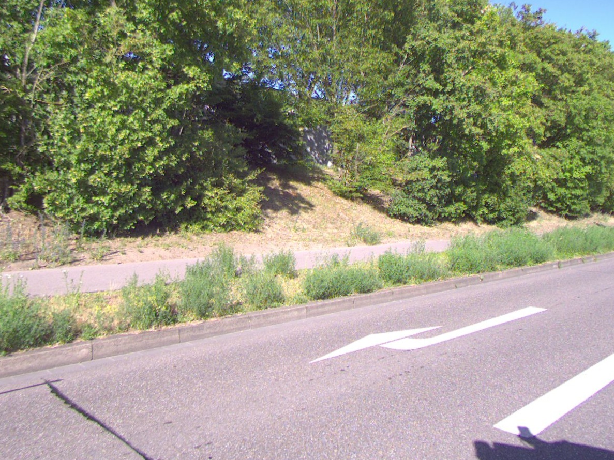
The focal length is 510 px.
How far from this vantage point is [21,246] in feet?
27.4

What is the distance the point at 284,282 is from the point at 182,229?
434 centimetres

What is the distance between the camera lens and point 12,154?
10.0 m

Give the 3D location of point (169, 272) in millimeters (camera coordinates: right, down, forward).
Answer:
(-2065, 619, 7590)

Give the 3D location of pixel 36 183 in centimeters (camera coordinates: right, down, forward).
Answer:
(-506, -82, 914)

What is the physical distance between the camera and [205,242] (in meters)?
11.4

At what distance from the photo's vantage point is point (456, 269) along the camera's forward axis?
10.4 metres

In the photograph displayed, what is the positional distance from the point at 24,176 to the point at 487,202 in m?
17.7

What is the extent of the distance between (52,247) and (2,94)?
2.94 meters

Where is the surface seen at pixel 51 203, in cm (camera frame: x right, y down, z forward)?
(-482, -47, 925)

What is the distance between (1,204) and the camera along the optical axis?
31.9ft

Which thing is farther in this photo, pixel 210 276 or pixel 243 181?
pixel 243 181

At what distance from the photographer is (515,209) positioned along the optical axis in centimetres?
2259

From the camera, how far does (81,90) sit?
10.1 metres

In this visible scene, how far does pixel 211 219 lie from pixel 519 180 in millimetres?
14951

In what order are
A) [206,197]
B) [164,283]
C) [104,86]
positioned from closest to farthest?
[164,283] → [104,86] → [206,197]

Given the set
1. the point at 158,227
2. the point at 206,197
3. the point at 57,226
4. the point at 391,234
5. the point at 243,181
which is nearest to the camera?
the point at 57,226

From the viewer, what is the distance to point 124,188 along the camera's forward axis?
9662mm

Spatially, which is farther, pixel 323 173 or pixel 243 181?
pixel 323 173

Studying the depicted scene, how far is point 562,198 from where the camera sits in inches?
1187

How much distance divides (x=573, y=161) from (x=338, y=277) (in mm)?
24585

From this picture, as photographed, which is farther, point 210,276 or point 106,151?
point 106,151

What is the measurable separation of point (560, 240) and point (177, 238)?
34.7 feet
